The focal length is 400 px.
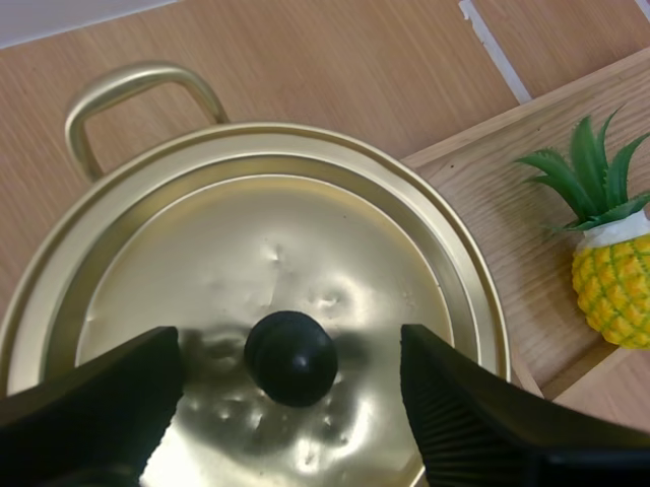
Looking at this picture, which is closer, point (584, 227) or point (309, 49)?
point (584, 227)

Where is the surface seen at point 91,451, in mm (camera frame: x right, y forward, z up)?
(-47, 77, -42)

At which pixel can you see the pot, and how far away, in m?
[371,259], 0.152 m

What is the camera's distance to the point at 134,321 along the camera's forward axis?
0.13 metres

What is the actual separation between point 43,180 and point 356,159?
0.16m

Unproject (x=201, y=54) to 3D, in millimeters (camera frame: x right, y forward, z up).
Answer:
(-76, 230, 110)

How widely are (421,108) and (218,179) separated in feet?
0.54

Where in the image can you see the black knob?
(291, 357)

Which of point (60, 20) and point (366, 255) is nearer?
point (366, 255)

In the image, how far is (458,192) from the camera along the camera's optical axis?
24.1cm

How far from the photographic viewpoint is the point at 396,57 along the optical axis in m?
0.26

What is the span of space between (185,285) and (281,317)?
0.123 feet

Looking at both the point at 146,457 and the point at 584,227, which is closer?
the point at 146,457

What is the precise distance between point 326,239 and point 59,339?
9.3 cm

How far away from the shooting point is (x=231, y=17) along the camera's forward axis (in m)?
0.24

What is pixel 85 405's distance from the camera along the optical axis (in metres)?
0.07

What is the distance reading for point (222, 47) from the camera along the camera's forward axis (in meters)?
0.23

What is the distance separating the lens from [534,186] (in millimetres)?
255

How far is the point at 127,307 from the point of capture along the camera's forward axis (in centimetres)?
13.1
